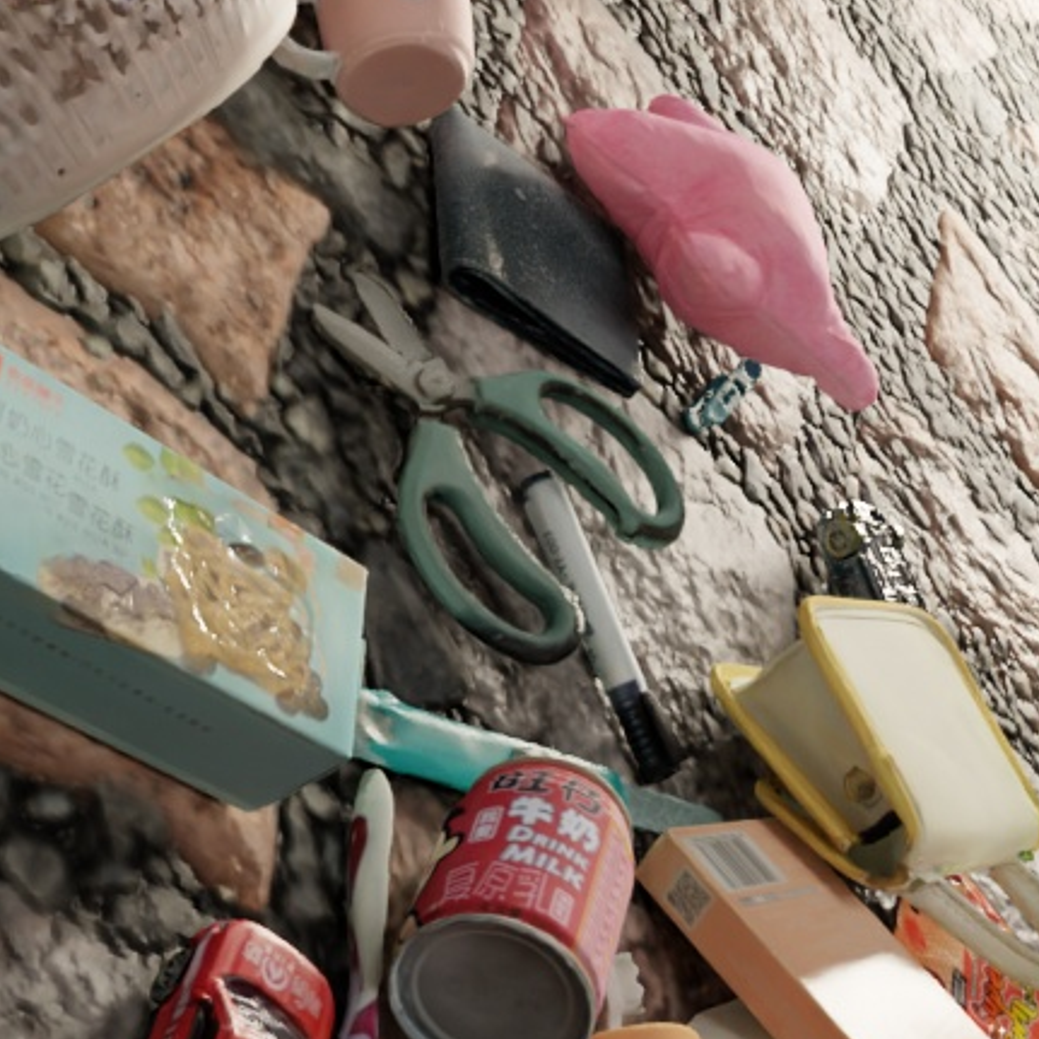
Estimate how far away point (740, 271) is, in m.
0.979
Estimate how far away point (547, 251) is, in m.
0.942
